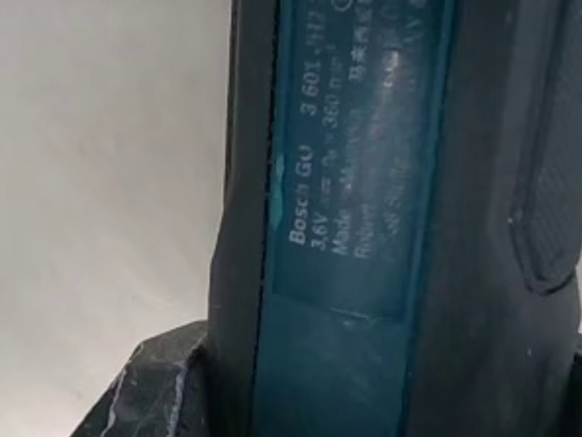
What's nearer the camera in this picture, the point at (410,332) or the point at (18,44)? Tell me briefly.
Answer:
That's the point at (410,332).
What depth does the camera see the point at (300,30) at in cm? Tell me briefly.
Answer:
6.2 cm.
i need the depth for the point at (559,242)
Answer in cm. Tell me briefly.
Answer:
It's 6.5 cm away.
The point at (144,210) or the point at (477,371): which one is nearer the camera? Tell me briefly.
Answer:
Should be the point at (477,371).
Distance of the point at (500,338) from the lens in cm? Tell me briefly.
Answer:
It's 6.5 cm away.
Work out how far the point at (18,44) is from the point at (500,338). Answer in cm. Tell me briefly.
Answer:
Roughly 6.9 cm in a straight line.
